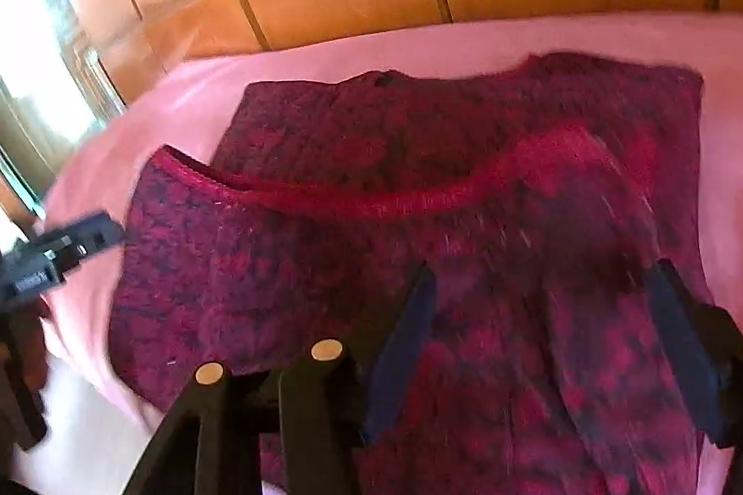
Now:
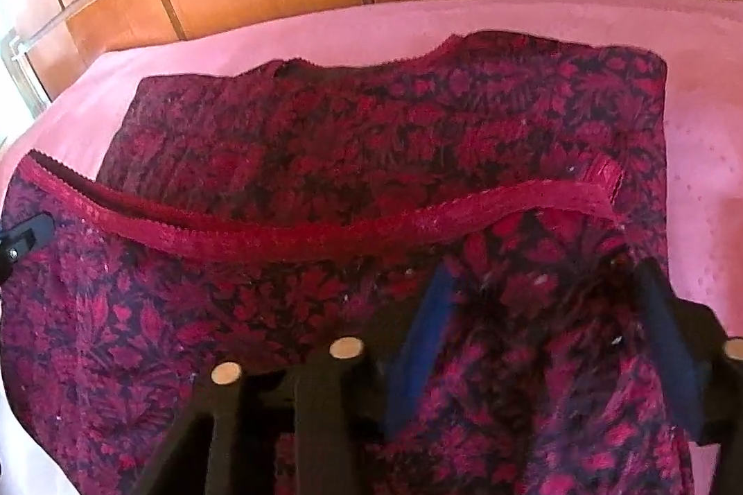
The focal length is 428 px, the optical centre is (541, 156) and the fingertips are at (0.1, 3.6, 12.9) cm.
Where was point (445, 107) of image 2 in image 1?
[530, 110]
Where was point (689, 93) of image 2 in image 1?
[723, 101]
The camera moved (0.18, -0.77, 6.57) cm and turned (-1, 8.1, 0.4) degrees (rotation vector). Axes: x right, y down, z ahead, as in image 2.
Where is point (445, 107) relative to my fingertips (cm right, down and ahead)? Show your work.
In image 1: (530, 110)
Lens distortion: too large to triangulate
Depth ≈ 20.7 cm
Right of the camera ≈ -4.8 cm
Down from the camera ≈ -2.5 cm
Offset = (right, down, depth) - fingertips = (-4.8, -2.5, 20.7) - (0.1, 3.6, 12.9) = (-4.9, -6.1, 7.8) cm
Is that point where the fingertips would close? no
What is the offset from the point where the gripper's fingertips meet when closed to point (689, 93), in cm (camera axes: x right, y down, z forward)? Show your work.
In image 1: (723, 101)
Lens distortion: too large to triangulate
Depth ≈ 28.5 cm
Right of the camera ≈ 10.4 cm
Down from the camera ≈ -4.5 cm
Offset = (right, down, depth) - fingertips = (10.4, -4.5, 28.5) - (0.1, 3.6, 12.9) = (10.3, -8.1, 15.6) cm
Is that point where the fingertips would close? no
